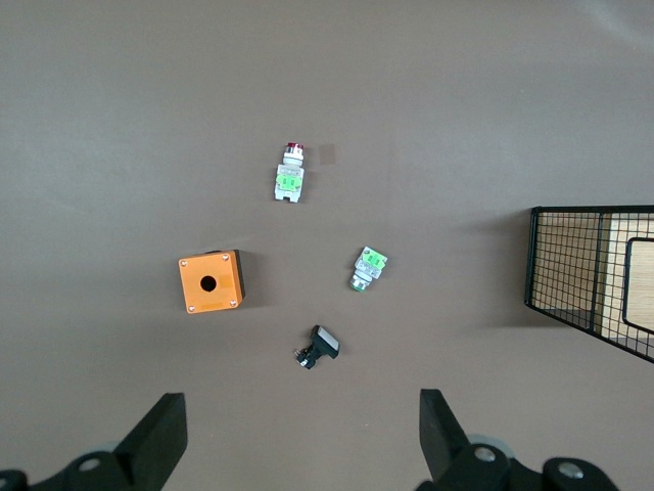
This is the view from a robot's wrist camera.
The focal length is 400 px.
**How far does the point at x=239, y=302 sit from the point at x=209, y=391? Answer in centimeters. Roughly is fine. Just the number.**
18

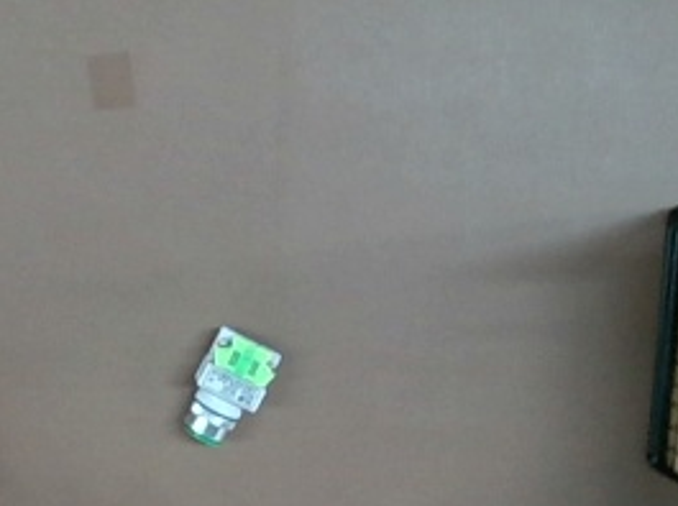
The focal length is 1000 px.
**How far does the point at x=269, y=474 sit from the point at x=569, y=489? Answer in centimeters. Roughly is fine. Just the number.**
18

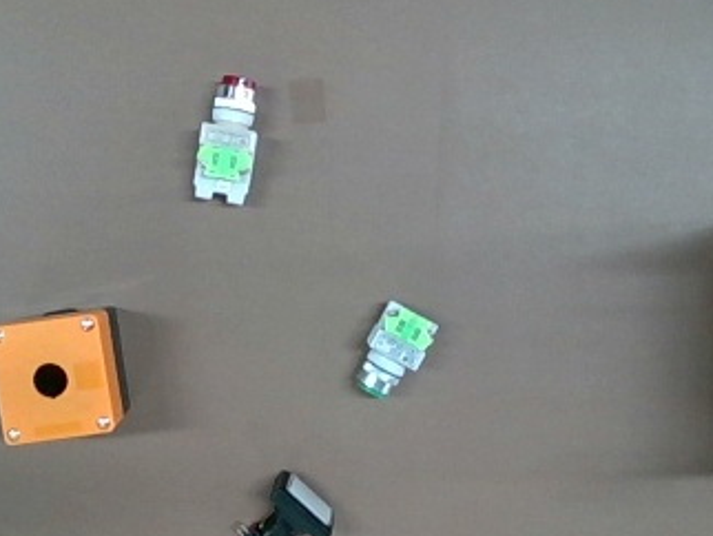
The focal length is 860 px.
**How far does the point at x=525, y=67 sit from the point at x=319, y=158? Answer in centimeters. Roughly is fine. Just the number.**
16

